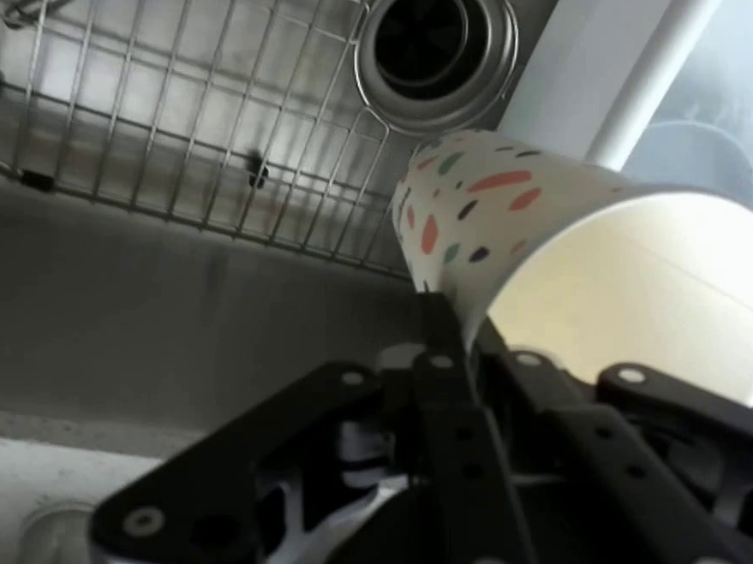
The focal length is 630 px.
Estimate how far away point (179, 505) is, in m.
0.087
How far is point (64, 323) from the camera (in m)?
0.358
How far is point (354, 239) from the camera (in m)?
0.527
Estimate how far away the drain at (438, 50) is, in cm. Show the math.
Actual size ~ 12.0 cm
Edges: (356, 50), (516, 50)
Apparent size = 516 - 356 = 160 px
Distance from the camera = focal length * actual size / apparent size = 630 * 12.0 / 160 = 47.2 cm
